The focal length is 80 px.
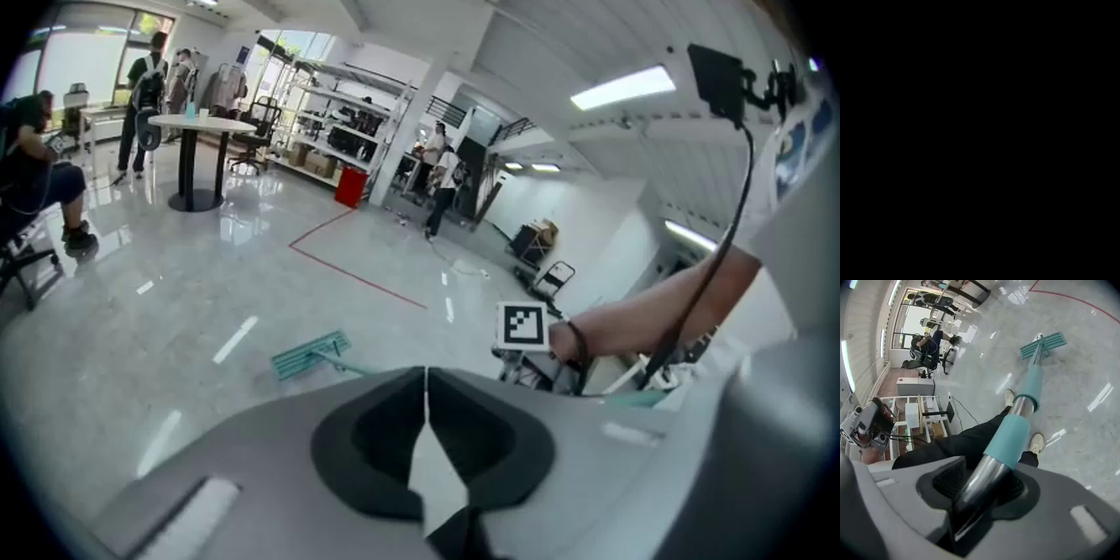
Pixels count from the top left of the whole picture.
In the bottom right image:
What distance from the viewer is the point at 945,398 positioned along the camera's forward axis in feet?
6.685

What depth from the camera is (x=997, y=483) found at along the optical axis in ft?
0.214

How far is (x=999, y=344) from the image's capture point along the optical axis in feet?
2.329

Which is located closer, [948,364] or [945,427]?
[948,364]

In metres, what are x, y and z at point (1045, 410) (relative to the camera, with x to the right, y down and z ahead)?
(0.500, -0.068, 0.534)

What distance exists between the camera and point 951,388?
1701 millimetres

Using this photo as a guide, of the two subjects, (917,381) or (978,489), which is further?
(917,381)

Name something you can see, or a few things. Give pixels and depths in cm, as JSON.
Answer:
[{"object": "mop handle", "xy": [1004, 450], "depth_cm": 6.8}]

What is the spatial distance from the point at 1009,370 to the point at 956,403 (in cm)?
118.4

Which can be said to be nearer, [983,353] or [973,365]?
[983,353]

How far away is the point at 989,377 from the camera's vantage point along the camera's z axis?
89.8 cm

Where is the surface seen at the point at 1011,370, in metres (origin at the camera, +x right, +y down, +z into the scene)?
(0.306, -0.470, 0.685)

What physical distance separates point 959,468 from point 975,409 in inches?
43.79

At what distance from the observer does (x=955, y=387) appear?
5.079 ft

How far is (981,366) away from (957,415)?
1006 mm

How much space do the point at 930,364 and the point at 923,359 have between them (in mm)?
179

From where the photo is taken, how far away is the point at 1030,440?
64.7 centimetres

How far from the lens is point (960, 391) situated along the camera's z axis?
4.663 ft
